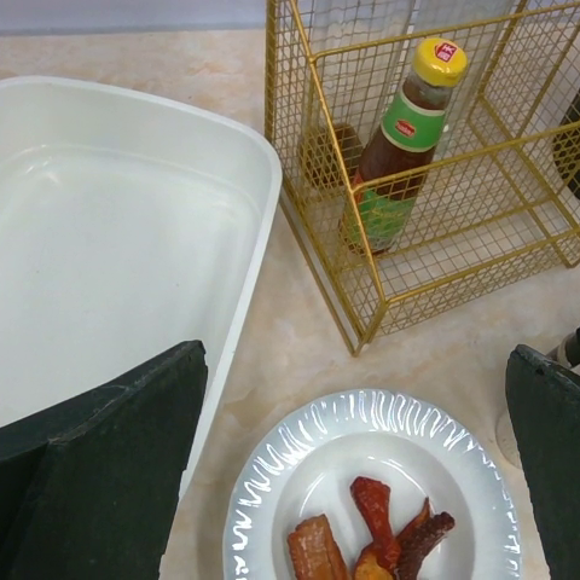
> If the gripper visits the yellow round bottle cap at (439,61) and then comes home, is the homeward part of the trip rightward as seen from the wrist camera?
[A] yes
[B] no
[B]
> Which way does the white tub at (52,253) travel if it's shoved inward, toward the photo's middle, left or right?
[A] left
[B] right
[B]
